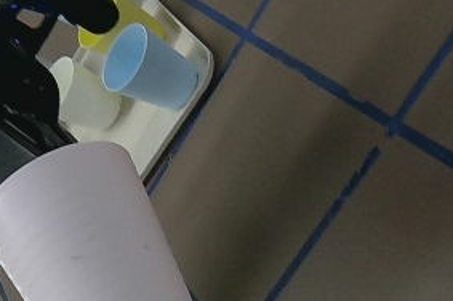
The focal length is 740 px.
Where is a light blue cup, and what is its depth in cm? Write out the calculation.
Pixel: (144, 69)
Edges: (110, 52), (198, 81)
Span in pixels = sqrt((198 - 110)^2 + (81 - 52)^2) = 93 px
Actual span: about 8.6 cm
Distance from the camera = focal length * actual span / span in pixels = 740 * 8.6 / 93 = 68.4 cm
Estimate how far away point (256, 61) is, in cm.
64.3
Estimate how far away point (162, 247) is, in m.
0.383
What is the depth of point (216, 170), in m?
0.663
